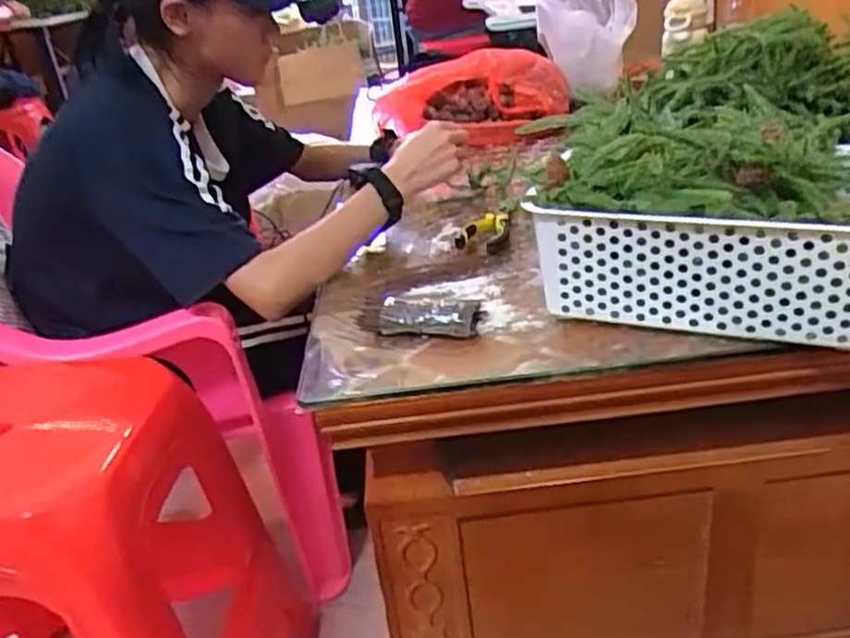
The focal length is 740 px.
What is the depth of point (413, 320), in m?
0.693
